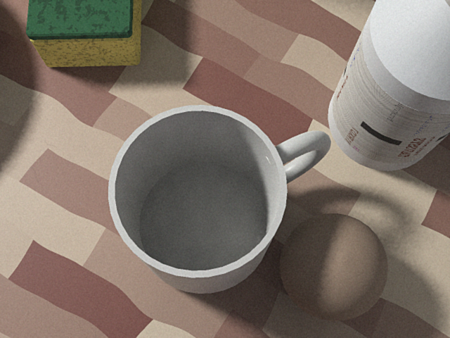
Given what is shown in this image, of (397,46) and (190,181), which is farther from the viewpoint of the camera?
(190,181)

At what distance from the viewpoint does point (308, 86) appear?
0.355m

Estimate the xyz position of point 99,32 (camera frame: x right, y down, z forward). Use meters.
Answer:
(-0.074, -0.080, 0.320)

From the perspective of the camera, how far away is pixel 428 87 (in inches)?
9.36

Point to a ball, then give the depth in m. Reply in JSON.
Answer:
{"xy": [333, 267], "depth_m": 0.264}

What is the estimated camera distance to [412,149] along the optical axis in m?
0.300

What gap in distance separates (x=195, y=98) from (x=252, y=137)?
0.097 m

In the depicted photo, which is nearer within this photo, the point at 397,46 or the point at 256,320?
the point at 397,46

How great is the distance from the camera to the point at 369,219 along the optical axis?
0.328 m

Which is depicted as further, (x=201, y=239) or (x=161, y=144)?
(x=201, y=239)

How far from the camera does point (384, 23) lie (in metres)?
0.244

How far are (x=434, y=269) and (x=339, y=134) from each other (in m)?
0.097

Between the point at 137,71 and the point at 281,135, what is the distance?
0.104m

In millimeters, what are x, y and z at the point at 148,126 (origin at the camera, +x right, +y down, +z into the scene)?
(-36, -20, 257)

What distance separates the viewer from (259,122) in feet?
1.138

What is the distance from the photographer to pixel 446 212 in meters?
0.330

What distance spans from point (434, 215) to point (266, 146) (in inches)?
5.33

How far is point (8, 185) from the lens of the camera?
333mm
